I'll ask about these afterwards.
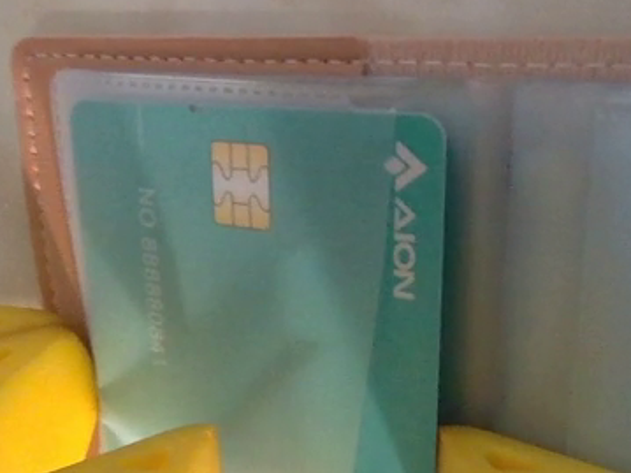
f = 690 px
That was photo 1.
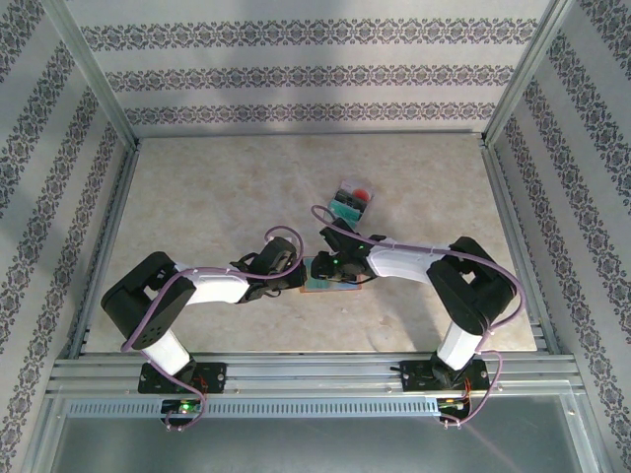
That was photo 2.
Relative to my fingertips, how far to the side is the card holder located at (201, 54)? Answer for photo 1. left by 1.8 cm
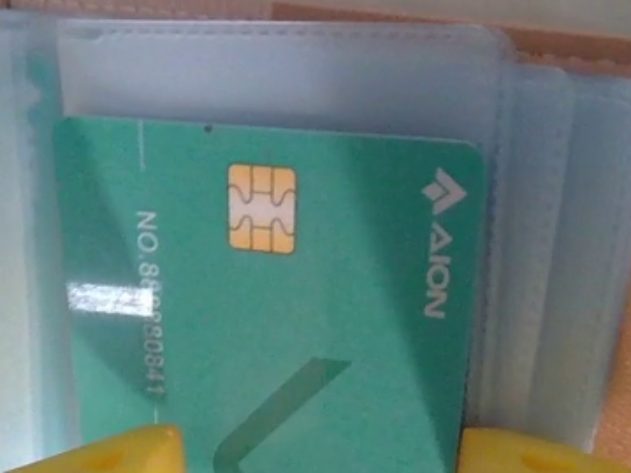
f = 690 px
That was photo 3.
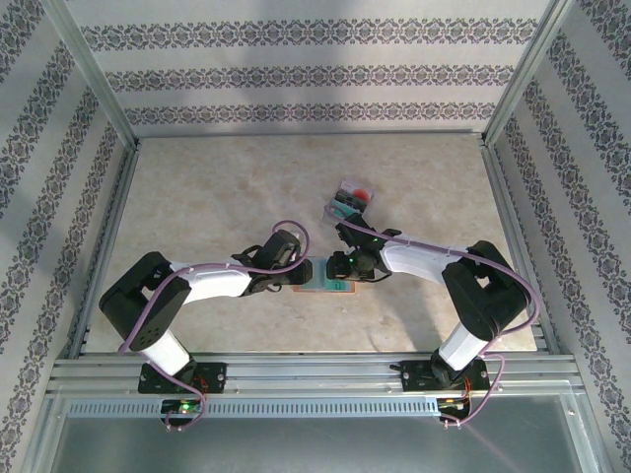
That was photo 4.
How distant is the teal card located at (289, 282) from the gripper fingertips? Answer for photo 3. 2.6 cm
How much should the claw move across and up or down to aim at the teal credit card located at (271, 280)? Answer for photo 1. left by 0.7 cm, up by 2.4 cm
